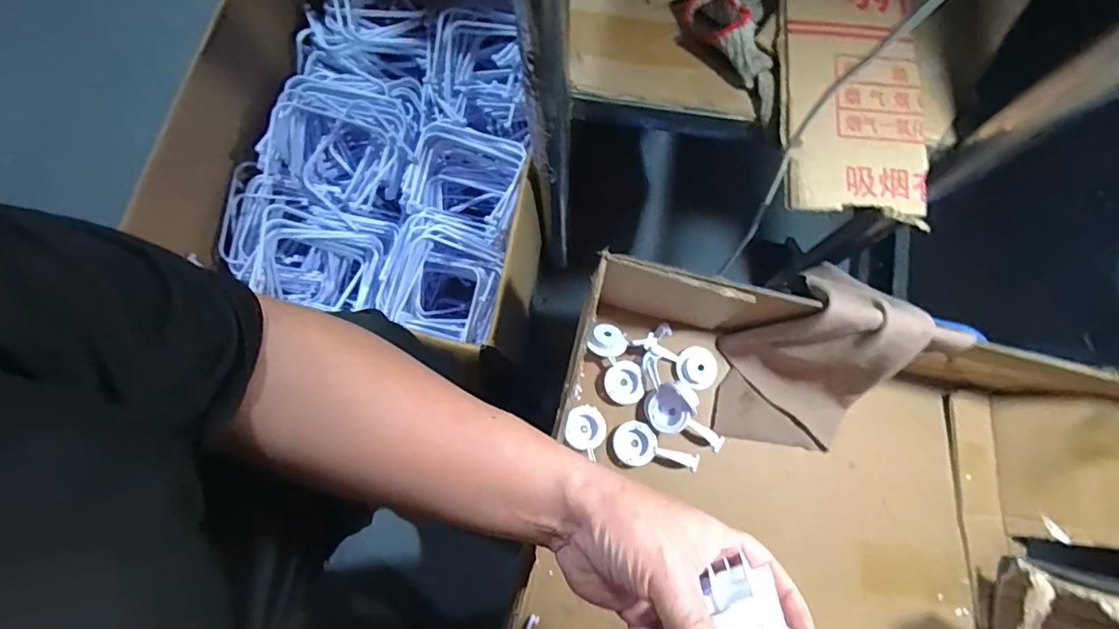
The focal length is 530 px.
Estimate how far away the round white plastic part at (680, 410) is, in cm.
50.1
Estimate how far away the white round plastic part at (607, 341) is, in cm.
52.5
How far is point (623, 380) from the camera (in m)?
0.510
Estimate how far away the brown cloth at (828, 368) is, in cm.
47.0
